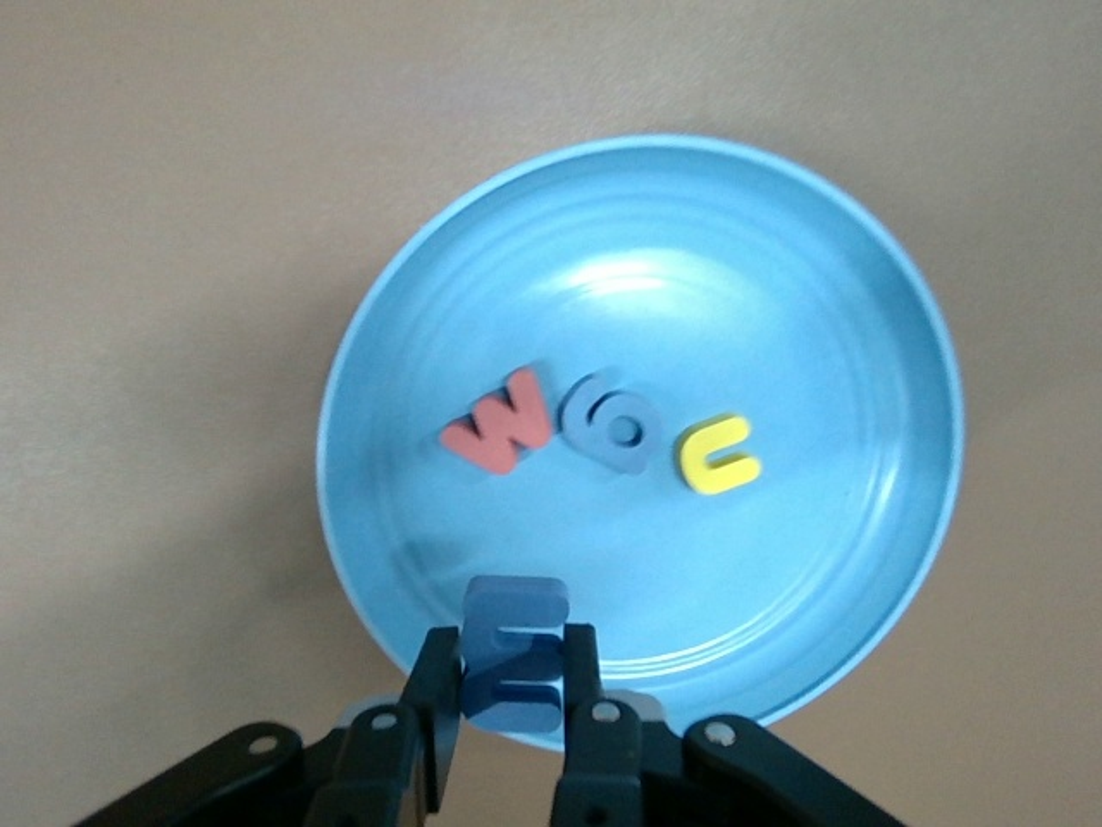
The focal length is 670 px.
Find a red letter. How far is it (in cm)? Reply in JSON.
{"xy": [507, 426], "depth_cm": 21.0}
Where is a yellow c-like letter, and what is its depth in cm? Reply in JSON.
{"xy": [720, 431], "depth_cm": 21.6}
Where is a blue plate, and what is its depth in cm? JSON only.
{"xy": [694, 271], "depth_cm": 20.8}
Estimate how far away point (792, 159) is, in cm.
20.5
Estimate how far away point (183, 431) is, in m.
0.21
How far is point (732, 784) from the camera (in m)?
0.10
